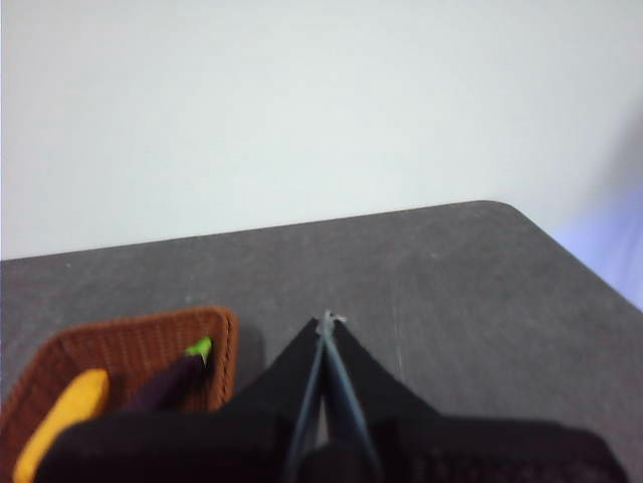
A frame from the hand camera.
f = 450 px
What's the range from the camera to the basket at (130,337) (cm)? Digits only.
46.8
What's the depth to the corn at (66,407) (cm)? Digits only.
39.2
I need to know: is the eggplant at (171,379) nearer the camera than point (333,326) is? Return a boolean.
false
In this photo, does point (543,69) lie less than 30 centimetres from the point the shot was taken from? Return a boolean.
false
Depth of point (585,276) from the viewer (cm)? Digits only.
59.8
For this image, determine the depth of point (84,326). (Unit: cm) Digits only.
46.4
